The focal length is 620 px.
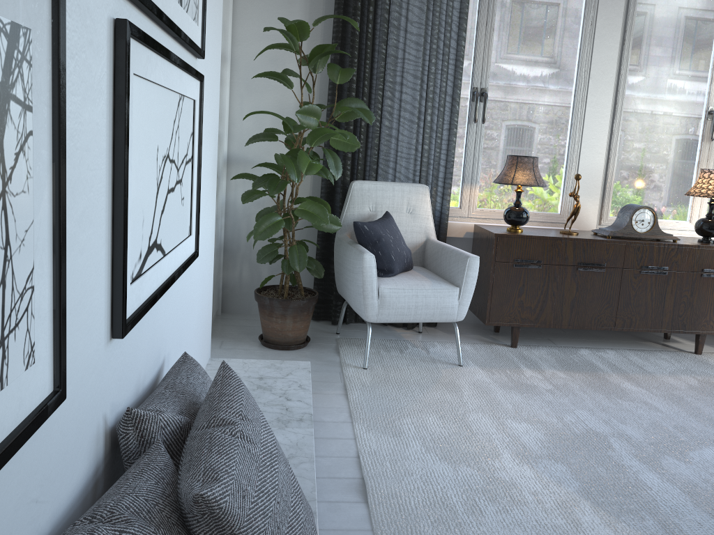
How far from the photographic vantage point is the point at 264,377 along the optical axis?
221cm

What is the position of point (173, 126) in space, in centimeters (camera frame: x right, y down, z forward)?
(-41, -26, 138)

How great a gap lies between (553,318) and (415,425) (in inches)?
50.8

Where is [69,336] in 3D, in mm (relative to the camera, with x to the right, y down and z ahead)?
(-395, 128, 848)

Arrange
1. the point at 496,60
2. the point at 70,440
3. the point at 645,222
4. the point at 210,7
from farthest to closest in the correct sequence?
1. the point at 496,60
2. the point at 645,222
3. the point at 210,7
4. the point at 70,440

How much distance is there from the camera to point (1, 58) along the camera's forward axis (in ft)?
1.92

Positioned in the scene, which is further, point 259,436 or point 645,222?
point 645,222

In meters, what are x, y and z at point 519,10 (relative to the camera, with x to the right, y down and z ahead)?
(0.91, -1.30, 3.46)

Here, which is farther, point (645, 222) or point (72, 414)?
point (645, 222)

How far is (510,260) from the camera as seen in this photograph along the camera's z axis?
124 inches

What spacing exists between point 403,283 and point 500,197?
110cm

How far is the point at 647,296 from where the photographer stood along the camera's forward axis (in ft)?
10.6

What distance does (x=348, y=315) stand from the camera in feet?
11.4

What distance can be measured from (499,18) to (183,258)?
2.59 m

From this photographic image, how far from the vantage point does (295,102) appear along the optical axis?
3.41 meters

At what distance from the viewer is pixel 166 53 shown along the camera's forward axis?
125cm

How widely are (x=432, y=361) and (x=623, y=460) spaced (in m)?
1.03

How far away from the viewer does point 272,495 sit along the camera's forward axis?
1016 mm

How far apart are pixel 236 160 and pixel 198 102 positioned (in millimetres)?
1754

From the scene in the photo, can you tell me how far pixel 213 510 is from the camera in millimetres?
864

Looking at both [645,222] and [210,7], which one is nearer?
[210,7]

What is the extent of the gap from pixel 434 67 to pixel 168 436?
104 inches

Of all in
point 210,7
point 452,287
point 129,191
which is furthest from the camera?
point 452,287
